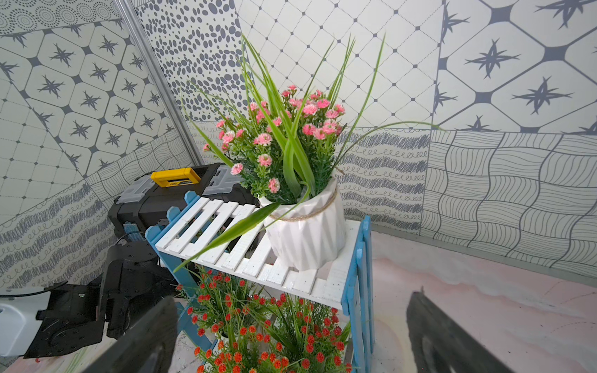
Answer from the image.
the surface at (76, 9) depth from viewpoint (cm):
56.4
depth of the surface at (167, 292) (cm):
42.9
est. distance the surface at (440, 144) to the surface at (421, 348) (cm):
46.6
